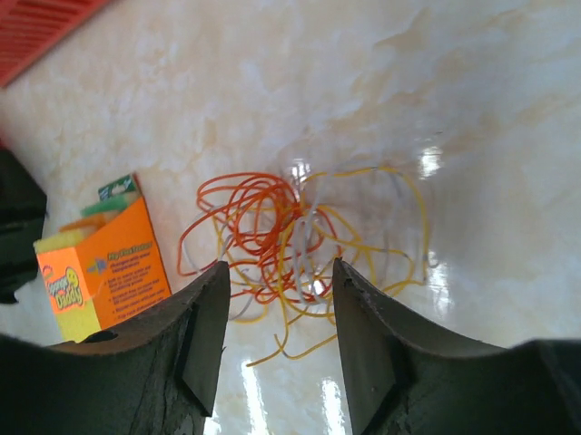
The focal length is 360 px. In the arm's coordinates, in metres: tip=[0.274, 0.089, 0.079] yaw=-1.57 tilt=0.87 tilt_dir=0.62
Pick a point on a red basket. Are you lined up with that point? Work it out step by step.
Red basket: at (33, 24)
Spot straight below the gripper: (349, 236)
Error right in the image ~ -0.251 m
Error up in the image ~ 0.141 m
Image right, in the arm's axes = (cos(yaw), sin(yaw)) = (cos(-1.57), sin(-1.57)) = (0.001, -1.000)
Image up, in the arm's axes = (-sin(yaw), cos(yaw)) = (1.000, 0.001)
Move = error right * image right + error up * image up = -0.251 * (0.001, -1.000) + 0.141 * (1.000, 0.001) = (0.141, 0.251) m
Target = tip + move = (0.274, 0.089) + (0.141, 0.251) = (0.415, 0.340) m
Length of the move = sqrt(0.141**2 + 0.251**2) = 0.288 m
Lined up (within 0.02 m)? 0.288 >= 0.02, so no
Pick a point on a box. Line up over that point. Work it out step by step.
Box: at (107, 278)
Spot straight below the gripper: (349, 236)
Error right in the image ~ -0.172 m
Error up in the image ~ -0.048 m
Image right, in the arm's axes = (cos(yaw), sin(yaw)) = (cos(-1.57), sin(-1.57)) = (0.001, -1.000)
Image up, in the arm's axes = (-sin(yaw), cos(yaw)) = (1.000, 0.001)
Move = error right * image right + error up * image up = -0.172 * (0.001, -1.000) + (-0.048) * (1.000, 0.001) = (-0.048, 0.172) m
Target = tip + move = (0.274, 0.089) + (-0.048, 0.172) = (0.226, 0.261) m
Length of the move = sqrt((-0.048)**2 + 0.172**2) = 0.179 m
Lined up already (within 0.02 m)? 0.179 >= 0.02, so no
